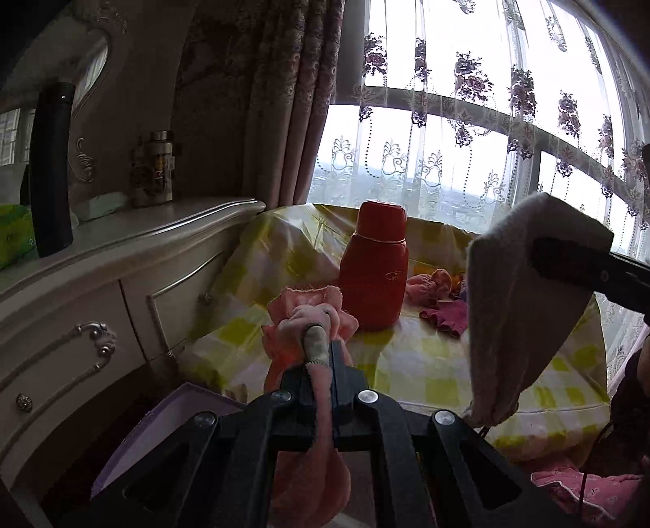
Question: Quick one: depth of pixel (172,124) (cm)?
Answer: around 60.5 centimeters

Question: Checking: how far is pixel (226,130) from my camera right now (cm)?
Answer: around 55.1 centimeters

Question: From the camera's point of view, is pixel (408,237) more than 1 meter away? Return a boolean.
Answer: false

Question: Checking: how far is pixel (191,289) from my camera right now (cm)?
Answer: around 38.3 centimeters

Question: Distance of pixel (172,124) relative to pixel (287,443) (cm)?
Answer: around 92.0 centimeters

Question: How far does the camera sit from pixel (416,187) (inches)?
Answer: around 28.3 inches

